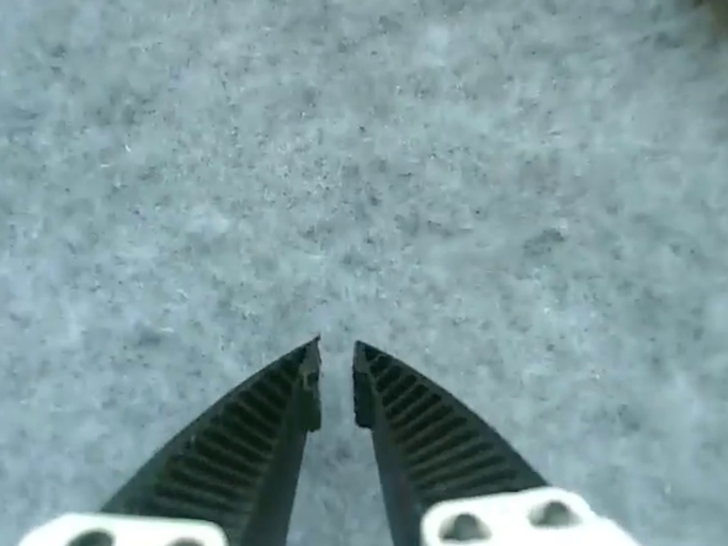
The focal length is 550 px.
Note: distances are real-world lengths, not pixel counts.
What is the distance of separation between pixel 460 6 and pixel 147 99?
8.4 centimetres

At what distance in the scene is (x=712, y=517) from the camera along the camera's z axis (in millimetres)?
127

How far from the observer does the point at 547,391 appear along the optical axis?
0.132m

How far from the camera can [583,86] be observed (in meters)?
0.138

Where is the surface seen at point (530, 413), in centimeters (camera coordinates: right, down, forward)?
(3.9, 3.3, 13.2)

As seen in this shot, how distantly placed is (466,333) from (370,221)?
0.036m

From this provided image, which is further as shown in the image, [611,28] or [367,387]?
[611,28]

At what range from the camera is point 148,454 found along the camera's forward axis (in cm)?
13.6

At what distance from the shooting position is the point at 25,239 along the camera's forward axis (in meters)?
0.145

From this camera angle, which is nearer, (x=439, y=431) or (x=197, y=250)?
(x=439, y=431)

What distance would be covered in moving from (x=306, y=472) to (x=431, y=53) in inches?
4.27

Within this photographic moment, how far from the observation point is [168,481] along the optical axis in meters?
0.084

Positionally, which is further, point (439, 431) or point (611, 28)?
point (611, 28)

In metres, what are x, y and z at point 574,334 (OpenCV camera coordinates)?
(0.050, 0.015, 0.132)

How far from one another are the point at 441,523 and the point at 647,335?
0.263 feet

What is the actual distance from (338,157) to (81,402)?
90mm

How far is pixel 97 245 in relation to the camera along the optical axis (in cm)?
14.3

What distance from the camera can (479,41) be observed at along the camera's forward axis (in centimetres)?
14.1

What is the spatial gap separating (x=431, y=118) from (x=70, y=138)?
0.311ft

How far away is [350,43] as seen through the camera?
5.64 inches

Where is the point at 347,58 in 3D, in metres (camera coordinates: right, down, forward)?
(-0.004, -0.055, 0.143)
